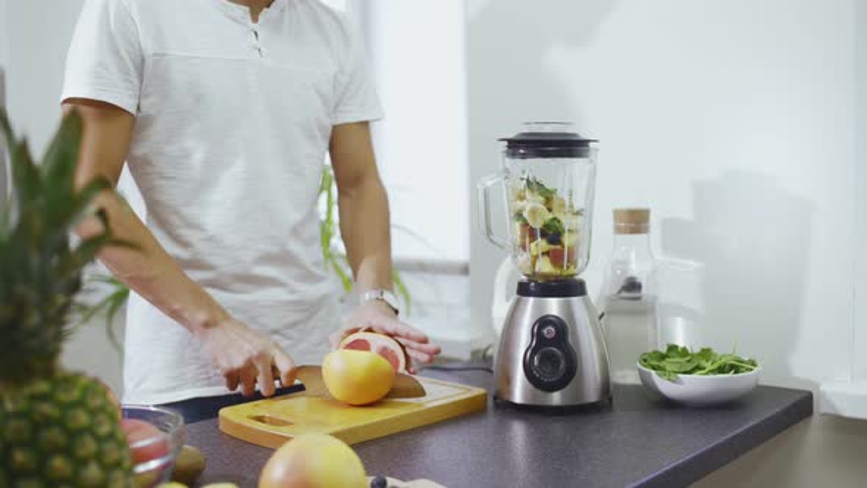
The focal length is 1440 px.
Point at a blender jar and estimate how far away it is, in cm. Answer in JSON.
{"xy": [545, 200], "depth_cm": 213.0}
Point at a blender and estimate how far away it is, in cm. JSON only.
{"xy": [547, 269], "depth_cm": 211.1}
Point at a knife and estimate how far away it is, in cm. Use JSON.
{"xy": [396, 391], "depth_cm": 203.8}
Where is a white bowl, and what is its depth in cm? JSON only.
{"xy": [700, 387], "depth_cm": 203.8}
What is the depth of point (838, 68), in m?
2.152
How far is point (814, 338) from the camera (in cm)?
221.0
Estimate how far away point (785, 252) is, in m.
2.229
